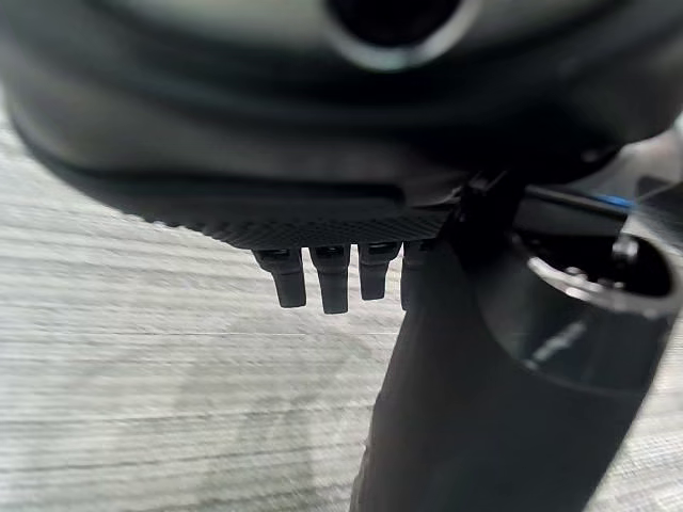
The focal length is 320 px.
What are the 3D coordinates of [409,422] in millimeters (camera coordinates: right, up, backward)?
(13, -38, -81)

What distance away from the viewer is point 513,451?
64 mm

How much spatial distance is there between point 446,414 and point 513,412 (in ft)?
0.048

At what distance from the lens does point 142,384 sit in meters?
0.179

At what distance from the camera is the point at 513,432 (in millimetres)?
62

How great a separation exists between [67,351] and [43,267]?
5.4 centimetres

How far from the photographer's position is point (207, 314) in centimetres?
20.9

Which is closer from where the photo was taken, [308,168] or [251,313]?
[308,168]

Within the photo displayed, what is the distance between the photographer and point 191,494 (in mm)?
165

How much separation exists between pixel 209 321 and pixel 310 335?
2.58 inches

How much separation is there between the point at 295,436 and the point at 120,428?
0.300 feet

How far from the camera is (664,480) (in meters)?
0.281

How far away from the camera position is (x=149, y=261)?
21.0 cm

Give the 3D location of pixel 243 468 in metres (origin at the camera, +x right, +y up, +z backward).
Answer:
(-0.062, -0.110, -0.180)

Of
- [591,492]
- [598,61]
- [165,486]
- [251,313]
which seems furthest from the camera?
[251,313]

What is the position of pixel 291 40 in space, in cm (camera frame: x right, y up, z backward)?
(-0.8, 3.0, -4.3)

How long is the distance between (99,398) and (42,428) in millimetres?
25

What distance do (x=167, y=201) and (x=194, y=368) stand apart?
16.1 centimetres

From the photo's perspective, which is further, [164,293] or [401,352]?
[164,293]

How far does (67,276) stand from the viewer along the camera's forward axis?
0.617 feet

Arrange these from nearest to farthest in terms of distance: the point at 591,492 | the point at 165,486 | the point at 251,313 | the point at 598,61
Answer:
1. the point at 598,61
2. the point at 591,492
3. the point at 165,486
4. the point at 251,313

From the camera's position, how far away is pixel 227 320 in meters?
0.212

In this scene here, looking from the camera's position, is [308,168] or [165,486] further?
[165,486]
